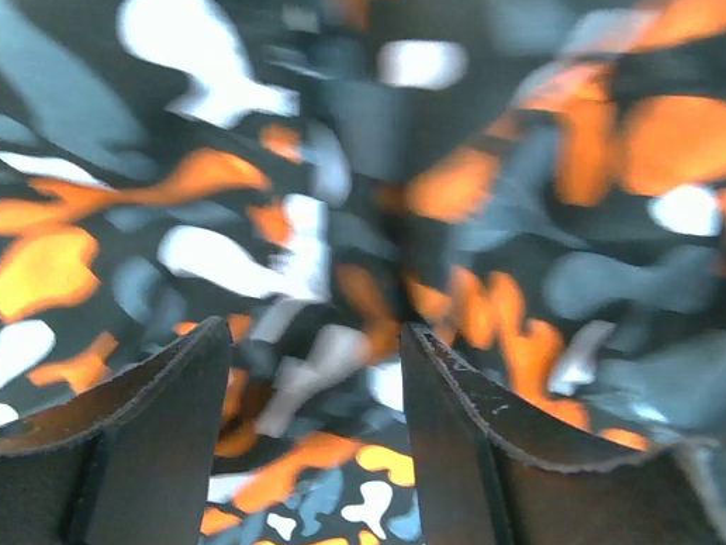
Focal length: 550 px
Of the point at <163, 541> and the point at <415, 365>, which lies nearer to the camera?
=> the point at <163, 541>
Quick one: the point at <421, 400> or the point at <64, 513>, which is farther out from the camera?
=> the point at <421, 400>
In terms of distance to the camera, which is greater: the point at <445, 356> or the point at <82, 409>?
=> the point at <445, 356>
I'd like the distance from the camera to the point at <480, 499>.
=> 7.2 centimetres
